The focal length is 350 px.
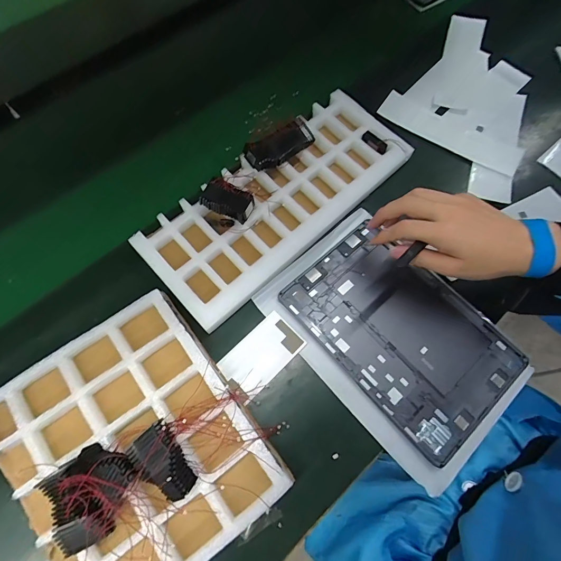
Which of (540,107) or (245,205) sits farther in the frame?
(540,107)

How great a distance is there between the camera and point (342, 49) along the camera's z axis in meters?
0.799

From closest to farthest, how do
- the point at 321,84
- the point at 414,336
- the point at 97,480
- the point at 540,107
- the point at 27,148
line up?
the point at 97,480
the point at 414,336
the point at 540,107
the point at 27,148
the point at 321,84

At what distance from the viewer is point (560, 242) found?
13.23 inches

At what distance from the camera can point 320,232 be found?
0.451m

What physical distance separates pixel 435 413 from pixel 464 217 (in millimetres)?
213

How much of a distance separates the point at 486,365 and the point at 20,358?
53.5 cm

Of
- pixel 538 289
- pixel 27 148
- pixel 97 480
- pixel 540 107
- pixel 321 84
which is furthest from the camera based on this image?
pixel 321 84

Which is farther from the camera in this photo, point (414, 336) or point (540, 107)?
point (540, 107)

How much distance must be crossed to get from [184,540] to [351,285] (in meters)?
0.320

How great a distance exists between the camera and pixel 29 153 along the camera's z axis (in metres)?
0.599

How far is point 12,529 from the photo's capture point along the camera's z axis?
0.338m

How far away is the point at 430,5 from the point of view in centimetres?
64.0

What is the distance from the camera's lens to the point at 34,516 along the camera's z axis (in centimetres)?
33.7

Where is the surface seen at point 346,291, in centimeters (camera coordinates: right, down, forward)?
(8.2, 1.4, 43.3)

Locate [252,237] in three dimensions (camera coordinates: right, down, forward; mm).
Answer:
(-36, -54, 438)

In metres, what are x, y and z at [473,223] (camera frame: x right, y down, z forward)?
(0.185, -0.055, 0.333)

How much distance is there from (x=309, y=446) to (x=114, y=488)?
189mm

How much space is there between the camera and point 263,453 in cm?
33.9

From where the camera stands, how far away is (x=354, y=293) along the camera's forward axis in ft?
1.419

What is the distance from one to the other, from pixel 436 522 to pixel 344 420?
16.2 centimetres

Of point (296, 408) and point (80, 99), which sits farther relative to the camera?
point (80, 99)

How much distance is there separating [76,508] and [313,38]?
1.001 metres
